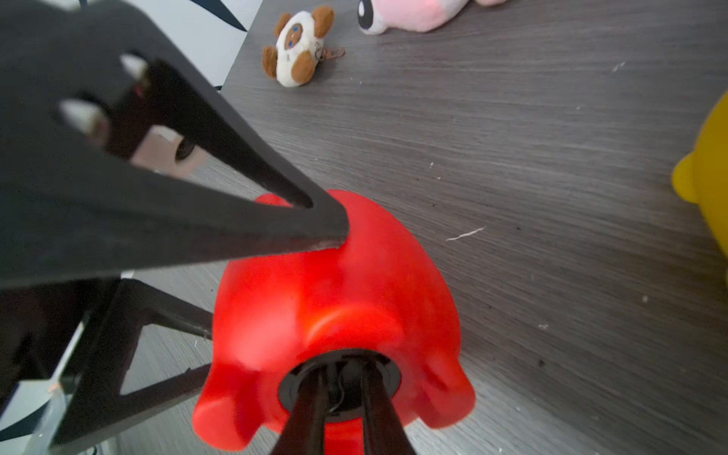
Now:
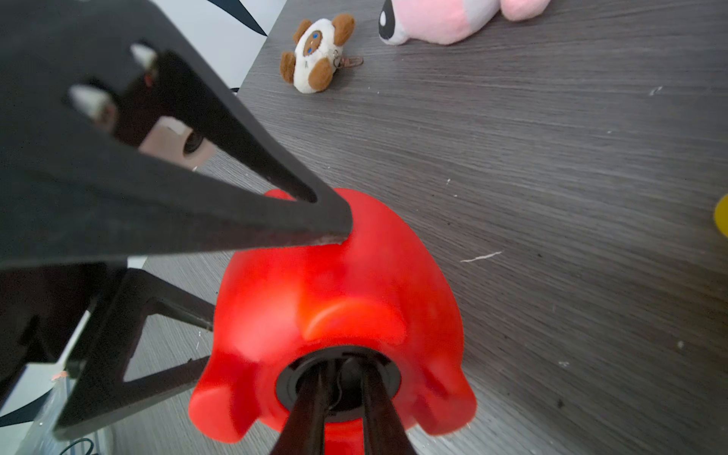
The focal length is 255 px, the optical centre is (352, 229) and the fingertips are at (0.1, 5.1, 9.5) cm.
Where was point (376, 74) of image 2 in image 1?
[358, 64]
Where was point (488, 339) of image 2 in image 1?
[474, 311]
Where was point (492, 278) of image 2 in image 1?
[476, 253]
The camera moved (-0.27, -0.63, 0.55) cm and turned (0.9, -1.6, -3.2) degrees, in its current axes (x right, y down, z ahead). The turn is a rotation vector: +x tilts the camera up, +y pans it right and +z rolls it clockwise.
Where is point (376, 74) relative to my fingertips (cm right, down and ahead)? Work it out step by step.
In image 1: (358, 64)
Lens distortion: small
Without the rotation = (358, 64) rotated by (-0.9, 1.6, 3.2) degrees = (374, 70)
Parallax in y = 70 - 74 = -4 px, too small to triangulate
Estimated depth ≈ 26.2 cm
Right of the camera ≈ 2.5 cm
Down from the camera ≈ -14.9 cm
Offset = (right, down, depth) - fingertips = (2.5, -14.9, 26.2) - (0.1, 5.1, 9.5) = (2.4, -20.0, 16.7) cm
Between the fingers? no
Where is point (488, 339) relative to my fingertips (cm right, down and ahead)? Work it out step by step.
In image 1: (474, 311)
Lens distortion: small
Without the rotation = (474, 311) rotated by (-0.9, 1.6, 3.2) degrees = (479, 324)
Parallax in y = 324 - 339 = -15 px
Pixels from centre = 324 - 229 = 95 px
Depth = (focal length · move down - pixels from centre · move ahead) / parallax = (255 · (-0.63) - 95 · 0.55) / (-15) = (-160.65 - 52.25) / (-15) = -212.9 / (-15) = 14.2 cm
Right of the camera ≈ 7.6 cm
Down from the camera ≈ 5.7 cm
Offset = (right, down, depth) - fingertips = (7.6, 5.7, 14.2) - (0.1, 5.1, 9.5) = (7.5, 0.6, 4.7) cm
Between the fingers? no
